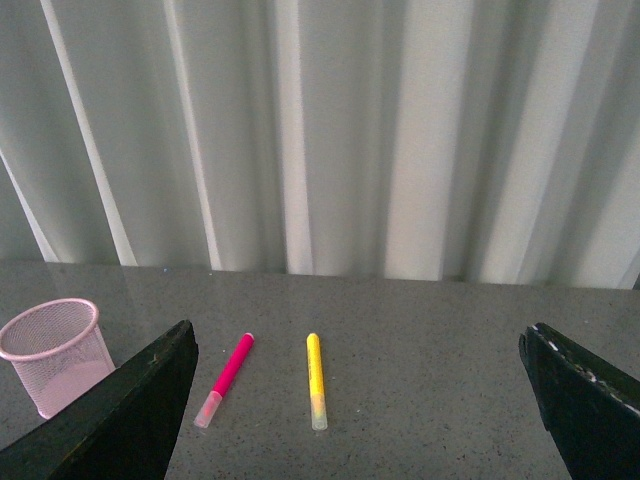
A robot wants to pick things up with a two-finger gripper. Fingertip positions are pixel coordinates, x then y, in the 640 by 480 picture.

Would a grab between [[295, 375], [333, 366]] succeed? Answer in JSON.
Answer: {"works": true}

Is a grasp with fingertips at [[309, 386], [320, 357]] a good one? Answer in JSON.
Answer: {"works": false, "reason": "too_narrow"}

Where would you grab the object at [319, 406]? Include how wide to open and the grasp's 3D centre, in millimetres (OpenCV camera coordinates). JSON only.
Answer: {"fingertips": [[300, 377], [331, 375]], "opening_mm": 36, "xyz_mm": [-6, 151, 456]}

